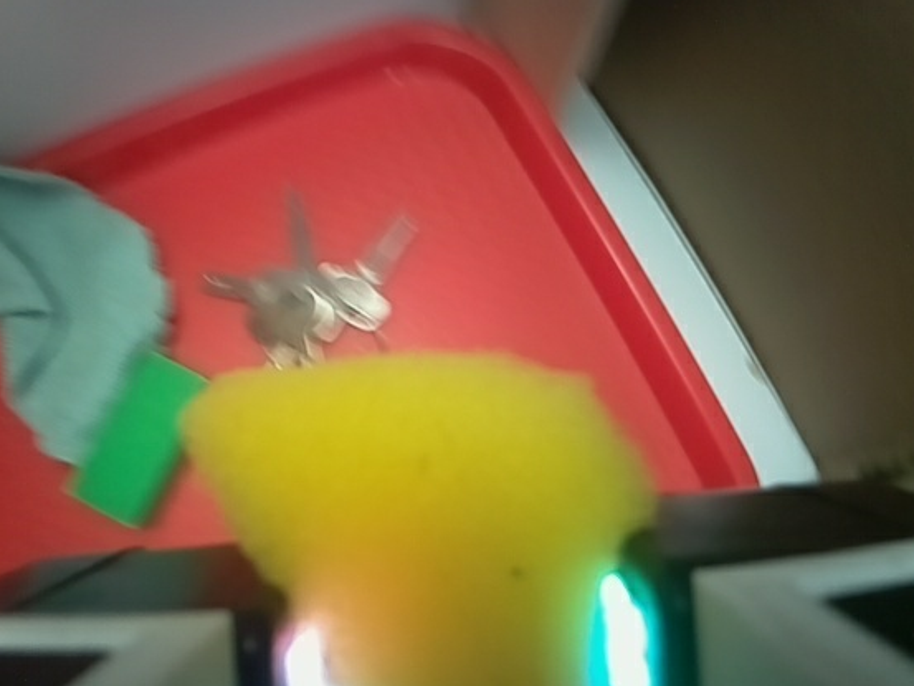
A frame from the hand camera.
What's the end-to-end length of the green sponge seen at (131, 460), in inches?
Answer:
2.5 in
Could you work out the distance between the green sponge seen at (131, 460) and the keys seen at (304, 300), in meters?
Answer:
0.092 m
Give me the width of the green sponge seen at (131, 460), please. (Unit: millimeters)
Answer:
34 mm
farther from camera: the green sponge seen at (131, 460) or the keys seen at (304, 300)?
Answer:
The keys
